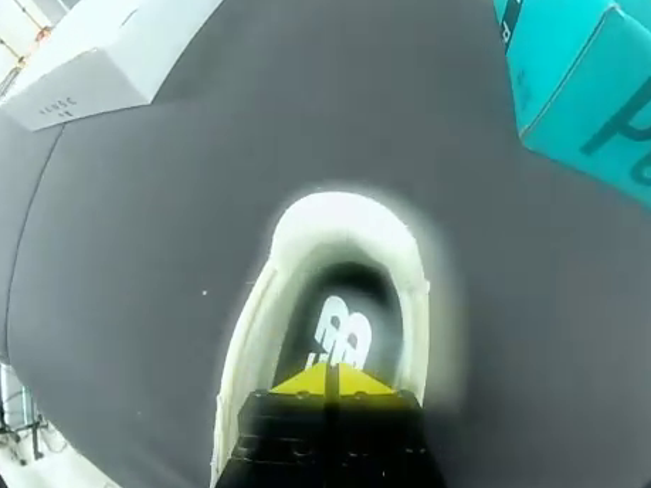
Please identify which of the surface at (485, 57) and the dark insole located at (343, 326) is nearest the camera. dark insole located at (343, 326)
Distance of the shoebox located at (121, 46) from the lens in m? 0.195
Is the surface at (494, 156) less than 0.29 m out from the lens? yes
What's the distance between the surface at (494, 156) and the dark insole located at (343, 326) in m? 0.178
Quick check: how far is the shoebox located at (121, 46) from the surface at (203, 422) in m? 0.347
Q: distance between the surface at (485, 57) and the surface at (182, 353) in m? 0.386
